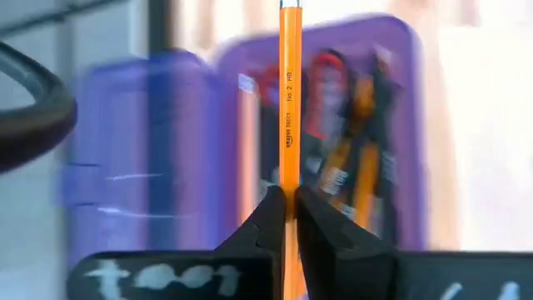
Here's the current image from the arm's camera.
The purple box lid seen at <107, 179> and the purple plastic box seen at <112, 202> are 2.4 cm apart.
